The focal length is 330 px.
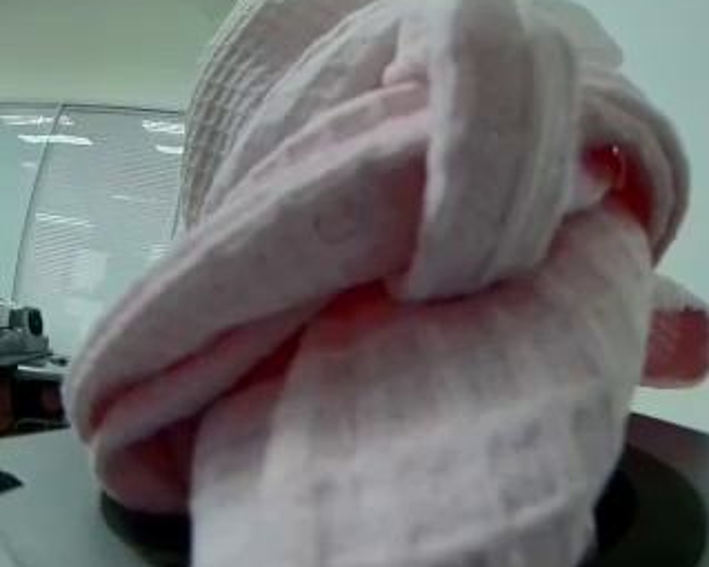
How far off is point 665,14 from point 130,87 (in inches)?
107.96

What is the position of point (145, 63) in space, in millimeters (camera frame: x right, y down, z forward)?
(-1519, -1456, 1875)

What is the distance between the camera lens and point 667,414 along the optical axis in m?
0.372

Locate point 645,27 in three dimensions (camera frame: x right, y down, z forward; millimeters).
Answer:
(510, -434, 353)

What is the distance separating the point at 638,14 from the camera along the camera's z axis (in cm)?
35.7

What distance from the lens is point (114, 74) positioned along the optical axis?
5.967ft

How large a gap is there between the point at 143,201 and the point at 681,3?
8.395 feet

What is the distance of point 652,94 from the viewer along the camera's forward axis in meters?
0.373

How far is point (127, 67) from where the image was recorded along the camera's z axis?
1.840 metres

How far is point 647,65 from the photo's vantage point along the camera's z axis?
370 millimetres

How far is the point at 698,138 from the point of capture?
308 mm

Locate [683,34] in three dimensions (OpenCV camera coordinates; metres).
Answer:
(0.516, -0.372, 0.287)

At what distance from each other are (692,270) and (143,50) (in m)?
2.984

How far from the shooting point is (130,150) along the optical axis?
1925mm

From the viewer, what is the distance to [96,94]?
1797 mm
